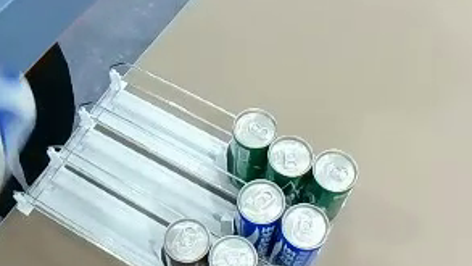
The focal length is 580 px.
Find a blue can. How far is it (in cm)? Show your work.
Position in the image: (305, 224)
Edge pixels: (280, 228), (318, 249)
Size in pixels = sqrt((318 - 280)**2 + (249 - 228)**2) = 43 px
Actual size ~ 4.7 cm
Depth = focal length * actual size / size in pixels = 580 * 4.7 / 43 = 63.4 cm
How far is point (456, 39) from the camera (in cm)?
87.5
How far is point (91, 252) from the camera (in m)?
0.747
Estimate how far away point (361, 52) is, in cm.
86.5
